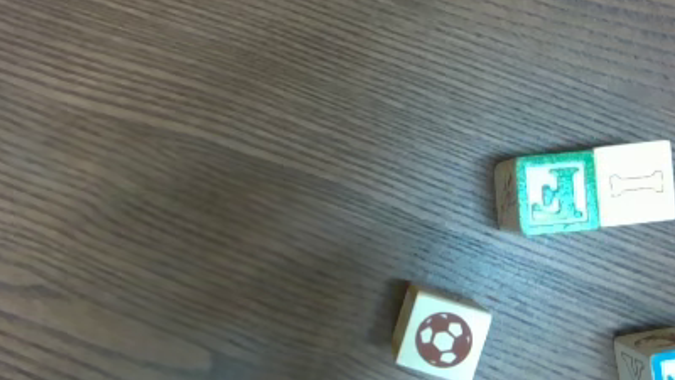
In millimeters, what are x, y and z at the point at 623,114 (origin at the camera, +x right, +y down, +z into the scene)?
(125, -33, 241)

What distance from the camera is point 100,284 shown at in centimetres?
24.1

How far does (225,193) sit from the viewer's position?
0.794ft

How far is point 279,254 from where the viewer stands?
0.240m

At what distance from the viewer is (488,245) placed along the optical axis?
0.239 m

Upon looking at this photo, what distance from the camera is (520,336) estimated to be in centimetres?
23.7

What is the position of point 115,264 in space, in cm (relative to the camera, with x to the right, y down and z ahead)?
(-9.8, 3.3, 24.1)

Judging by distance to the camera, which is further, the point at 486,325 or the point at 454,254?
the point at 454,254

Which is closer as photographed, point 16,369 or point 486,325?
point 486,325

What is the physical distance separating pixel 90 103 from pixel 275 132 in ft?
0.273

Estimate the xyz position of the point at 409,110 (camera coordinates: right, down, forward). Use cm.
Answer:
(3.1, -3.4, 24.3)

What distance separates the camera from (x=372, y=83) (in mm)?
243

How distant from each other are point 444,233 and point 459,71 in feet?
0.233

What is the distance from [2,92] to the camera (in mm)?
246

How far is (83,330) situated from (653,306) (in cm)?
25.3

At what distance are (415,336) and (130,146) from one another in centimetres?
14.7

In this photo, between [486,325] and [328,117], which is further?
[328,117]

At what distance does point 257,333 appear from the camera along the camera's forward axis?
0.783 feet

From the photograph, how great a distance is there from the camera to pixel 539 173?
0.687 feet

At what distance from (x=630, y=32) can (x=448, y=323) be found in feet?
0.496

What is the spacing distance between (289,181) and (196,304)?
0.068 m
